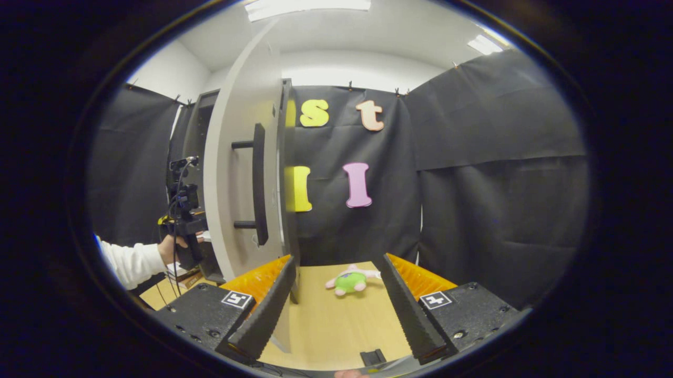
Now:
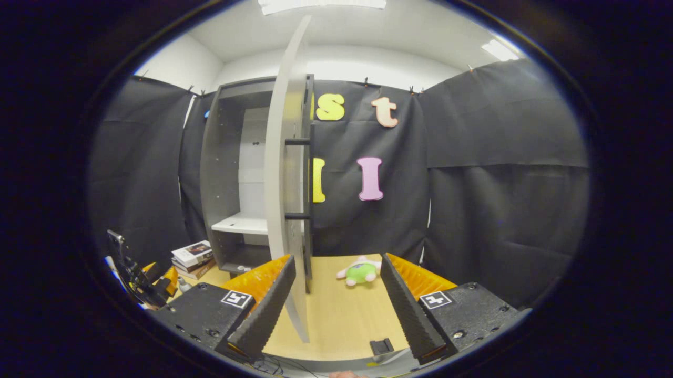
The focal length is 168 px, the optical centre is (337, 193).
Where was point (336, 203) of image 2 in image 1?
[323, 212]
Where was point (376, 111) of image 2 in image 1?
[361, 115]
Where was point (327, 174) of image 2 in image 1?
[313, 182]
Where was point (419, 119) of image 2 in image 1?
[406, 121]
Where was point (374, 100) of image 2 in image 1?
[359, 103]
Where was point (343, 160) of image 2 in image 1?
[328, 167]
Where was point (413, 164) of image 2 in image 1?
[401, 168]
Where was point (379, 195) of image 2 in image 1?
[368, 201]
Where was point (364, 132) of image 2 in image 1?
[350, 137]
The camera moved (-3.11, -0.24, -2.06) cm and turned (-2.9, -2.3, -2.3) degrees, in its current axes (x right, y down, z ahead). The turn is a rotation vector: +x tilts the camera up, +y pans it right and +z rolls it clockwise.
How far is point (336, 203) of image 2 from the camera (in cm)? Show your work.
In image 1: (323, 212)
Lens distortion: small
Corrected for the turn = (323, 212) rotated by (2.9, 2.3, 2.3) degrees = (329, 203)
Disparity in x = 329 − 336 = -7 px, too small to triangulate
Estimated depth ≈ 85.8 cm
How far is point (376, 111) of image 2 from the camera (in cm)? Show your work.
In image 1: (361, 115)
Lens distortion: too large to triangulate
Estimated depth ≈ 79.3 cm
